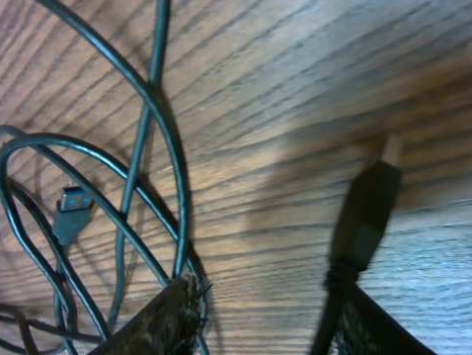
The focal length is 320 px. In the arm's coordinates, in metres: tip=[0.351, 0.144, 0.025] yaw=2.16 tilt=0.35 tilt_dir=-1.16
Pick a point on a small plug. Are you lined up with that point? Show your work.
Small plug: at (74, 201)
Where the gripper would land: (300, 236)
Gap right in the picture ≈ -0.113 m
Gap up in the picture ≈ -0.002 m
Picture right, in the arm's axes = (cos(yaw), sin(yaw)) = (cos(2.16), sin(2.16)) = (-0.556, 0.831)
Picture up, in the arm's axes = (-sin(yaw), cos(yaw)) = (-0.831, -0.556)
Move = gap right * picture right + gap up * picture up = -0.113 * (-0.556, 0.831) + (-0.002) * (-0.831, -0.556) = (0.064, -0.093) m
New position = tip + move = (0.351, 0.144) + (0.064, -0.093) = (0.415, 0.051) m
Length of the move = sqrt(0.064^2 + (-0.093)^2) = 0.113 m
Lined up (within 0.02 m)? 0.113 >= 0.02, so no
